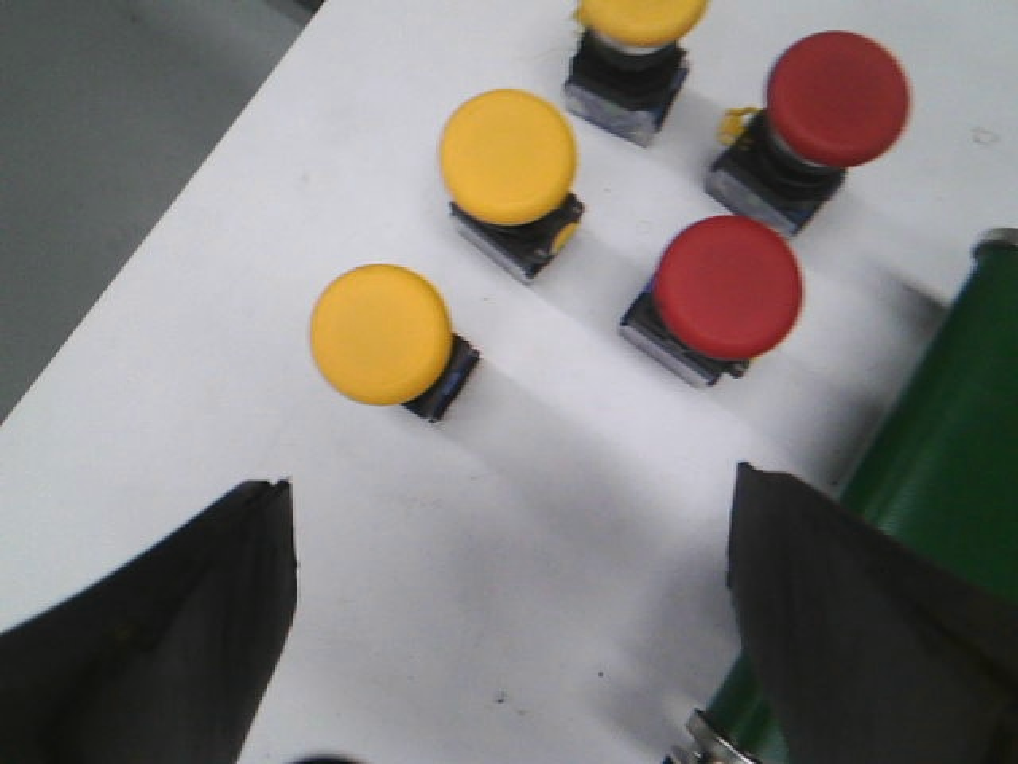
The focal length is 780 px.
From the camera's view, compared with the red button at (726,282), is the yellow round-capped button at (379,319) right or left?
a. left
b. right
a
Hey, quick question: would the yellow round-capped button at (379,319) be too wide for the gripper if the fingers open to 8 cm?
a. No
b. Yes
a
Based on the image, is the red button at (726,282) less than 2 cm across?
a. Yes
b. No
b
